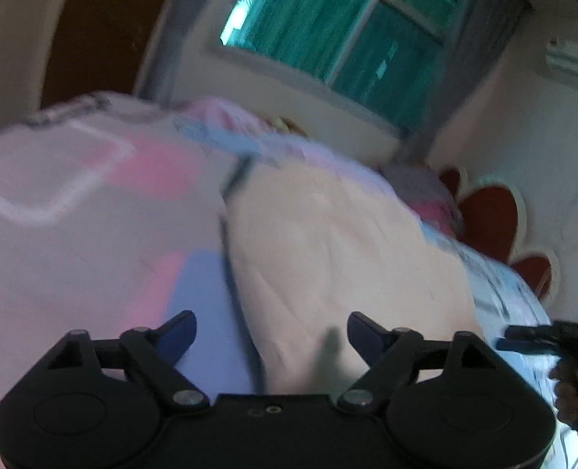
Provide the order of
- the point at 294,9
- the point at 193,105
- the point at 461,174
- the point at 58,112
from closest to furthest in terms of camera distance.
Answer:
the point at 58,112 → the point at 193,105 → the point at 294,9 → the point at 461,174

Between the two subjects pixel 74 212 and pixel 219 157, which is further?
pixel 219 157

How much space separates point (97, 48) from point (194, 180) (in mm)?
1873

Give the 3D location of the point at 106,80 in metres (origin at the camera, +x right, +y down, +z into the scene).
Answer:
(-1.186, -1.041, 1.433)

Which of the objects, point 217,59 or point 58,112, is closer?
point 58,112

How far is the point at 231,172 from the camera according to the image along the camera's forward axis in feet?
1.408

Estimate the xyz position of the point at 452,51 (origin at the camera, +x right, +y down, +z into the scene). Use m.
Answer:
(1.160, -1.300, 1.499)

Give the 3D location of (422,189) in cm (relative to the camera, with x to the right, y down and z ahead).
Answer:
(82.9, -28.2, 165.1)

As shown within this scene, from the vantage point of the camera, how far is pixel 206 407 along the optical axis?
0.182 feet

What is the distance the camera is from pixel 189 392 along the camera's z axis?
59mm

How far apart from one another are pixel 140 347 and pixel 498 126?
2.414 meters

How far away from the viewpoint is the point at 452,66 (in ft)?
5.107

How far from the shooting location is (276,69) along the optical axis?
5.376ft

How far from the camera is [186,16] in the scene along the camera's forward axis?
1266mm

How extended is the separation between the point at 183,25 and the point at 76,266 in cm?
175.6

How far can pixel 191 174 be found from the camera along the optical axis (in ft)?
1.199

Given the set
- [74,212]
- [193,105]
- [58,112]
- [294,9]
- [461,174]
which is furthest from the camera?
[461,174]

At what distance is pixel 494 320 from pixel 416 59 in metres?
1.960

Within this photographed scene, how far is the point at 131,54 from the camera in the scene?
137.6 cm

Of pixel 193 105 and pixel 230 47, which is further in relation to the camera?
pixel 230 47

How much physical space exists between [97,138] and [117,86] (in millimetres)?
1655

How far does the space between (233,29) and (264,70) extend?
14.32 inches

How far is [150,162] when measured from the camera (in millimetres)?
339
